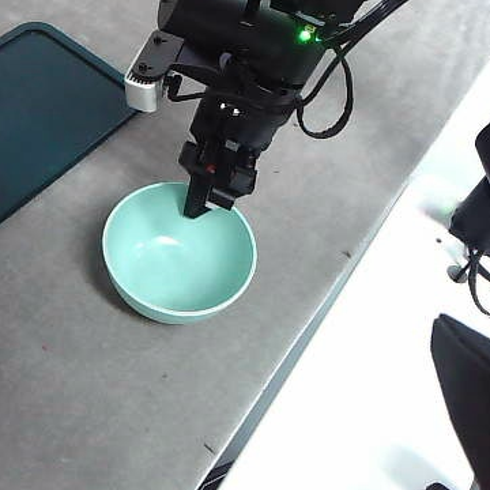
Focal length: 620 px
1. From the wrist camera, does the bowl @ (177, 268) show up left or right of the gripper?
Left.
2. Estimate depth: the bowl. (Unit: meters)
0.522 m.
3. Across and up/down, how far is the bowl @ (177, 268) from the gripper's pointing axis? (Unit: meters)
Left: 0.024 m / down: 0.177 m.
